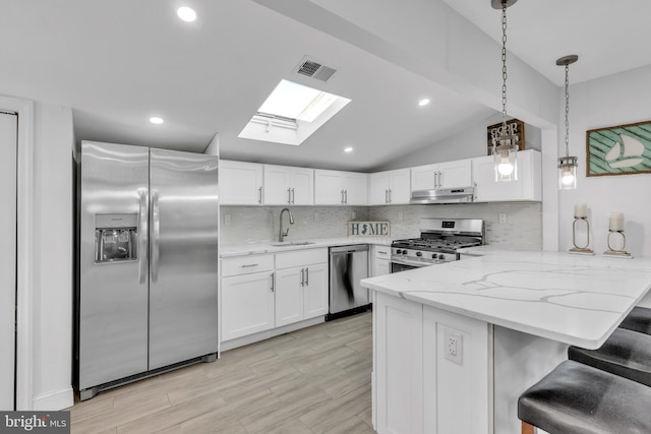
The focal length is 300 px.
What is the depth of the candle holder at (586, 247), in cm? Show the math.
Edge pixels: (583, 217), (583, 254)
Real span ≈ 34.6 cm
Span in the image = 254 - 217 = 37 px
Depth = focal length · real span / span in the image = 300 · 34.6 / 37 = 280.5 cm
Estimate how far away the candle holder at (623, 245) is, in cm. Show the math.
Edge pixels: (602, 253), (630, 253)
Real span ≈ 23.9 cm
Span in the image = 630 - 602 = 28 px
Depth = focal length · real span / span in the image = 300 · 23.9 / 28 = 256.1 cm
